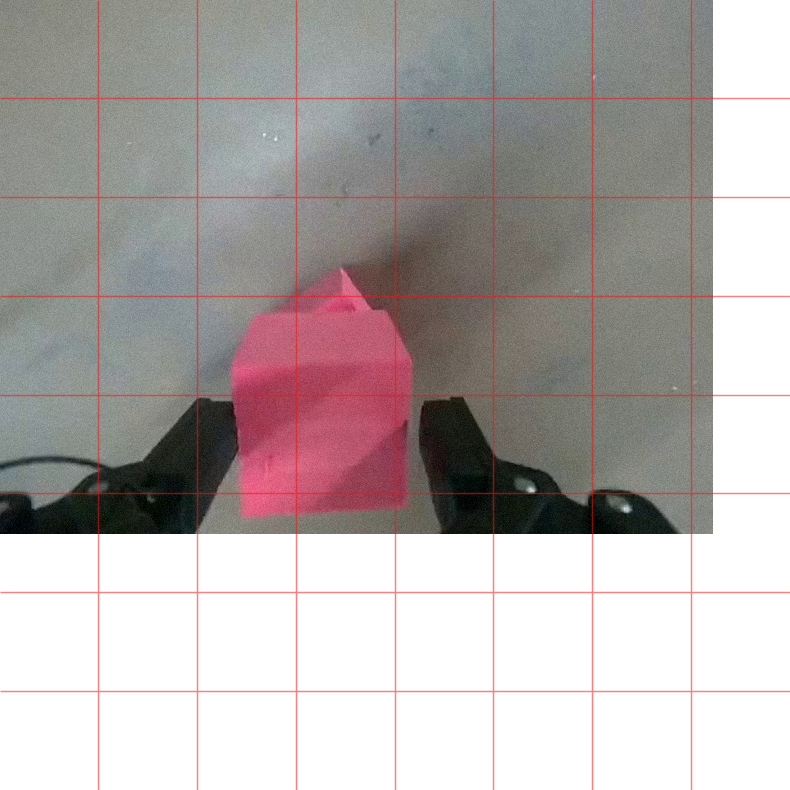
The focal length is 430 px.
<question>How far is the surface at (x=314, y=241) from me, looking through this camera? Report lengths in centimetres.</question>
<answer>Close to 25.6 centimeters.</answer>
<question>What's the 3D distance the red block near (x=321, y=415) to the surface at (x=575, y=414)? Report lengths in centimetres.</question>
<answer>Estimated: 21.9 centimeters.</answer>
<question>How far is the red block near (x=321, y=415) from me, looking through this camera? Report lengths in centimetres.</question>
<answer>Somewhere near 14.2 centimeters.</answer>
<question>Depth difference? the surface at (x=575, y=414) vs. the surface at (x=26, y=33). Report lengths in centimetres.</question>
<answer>Around 6.1 centimeters, I think.</answer>
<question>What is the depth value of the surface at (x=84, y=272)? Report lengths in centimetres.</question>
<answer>It's 25.4 centimeters away.</answer>
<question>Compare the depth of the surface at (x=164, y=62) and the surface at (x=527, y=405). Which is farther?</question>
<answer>The surface at (x=527, y=405) is farther.</answer>
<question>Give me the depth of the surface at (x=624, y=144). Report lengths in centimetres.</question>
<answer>25.1 centimeters from the camera.</answer>
